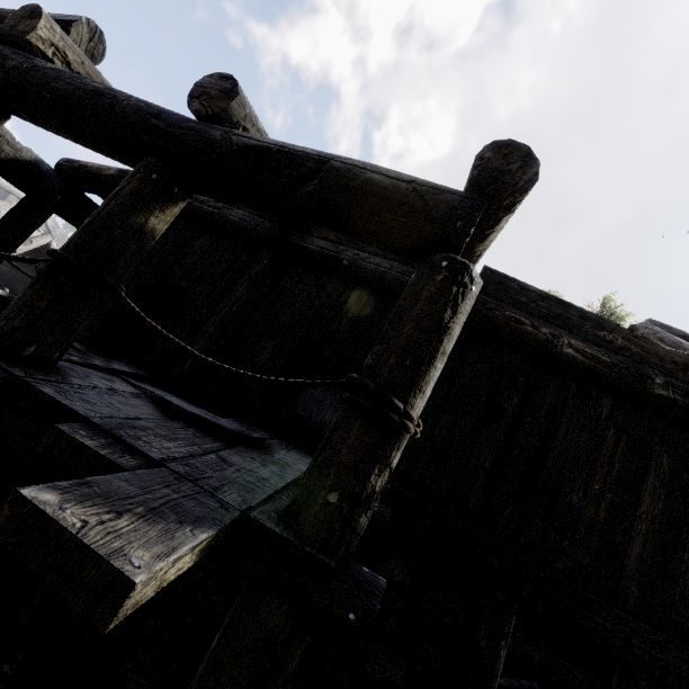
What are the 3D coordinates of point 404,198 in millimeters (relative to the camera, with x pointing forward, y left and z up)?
(2268, -378, 915)

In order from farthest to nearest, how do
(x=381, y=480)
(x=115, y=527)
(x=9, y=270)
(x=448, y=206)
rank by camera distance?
(x=9, y=270) > (x=448, y=206) > (x=381, y=480) > (x=115, y=527)

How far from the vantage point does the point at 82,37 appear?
3.70 metres

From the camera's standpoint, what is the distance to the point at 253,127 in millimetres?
3116

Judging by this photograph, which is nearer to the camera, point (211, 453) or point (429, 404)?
point (211, 453)

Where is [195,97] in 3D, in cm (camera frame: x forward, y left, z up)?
(284, 117, 194)

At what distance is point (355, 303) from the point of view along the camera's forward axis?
180 inches

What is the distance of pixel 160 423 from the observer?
2.50 m

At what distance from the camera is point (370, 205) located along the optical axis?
7.50 ft

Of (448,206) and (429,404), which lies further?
(429,404)

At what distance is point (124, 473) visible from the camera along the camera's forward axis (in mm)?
1565

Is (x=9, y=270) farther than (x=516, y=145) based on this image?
Yes

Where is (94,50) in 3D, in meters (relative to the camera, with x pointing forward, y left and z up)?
(3.84, 2.67, 3.14)

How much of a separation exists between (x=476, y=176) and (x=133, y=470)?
254cm

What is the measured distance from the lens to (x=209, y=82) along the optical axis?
286 cm

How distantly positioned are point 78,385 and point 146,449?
3.19 feet

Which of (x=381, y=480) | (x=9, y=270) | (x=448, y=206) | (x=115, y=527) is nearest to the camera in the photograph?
(x=115, y=527)

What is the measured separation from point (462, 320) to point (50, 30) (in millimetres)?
4560

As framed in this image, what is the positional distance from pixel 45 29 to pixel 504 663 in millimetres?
12319

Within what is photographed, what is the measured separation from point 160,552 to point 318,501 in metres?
0.79

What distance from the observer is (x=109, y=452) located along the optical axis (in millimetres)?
1763

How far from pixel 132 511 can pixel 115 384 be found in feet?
6.81

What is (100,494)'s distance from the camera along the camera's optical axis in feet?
4.29
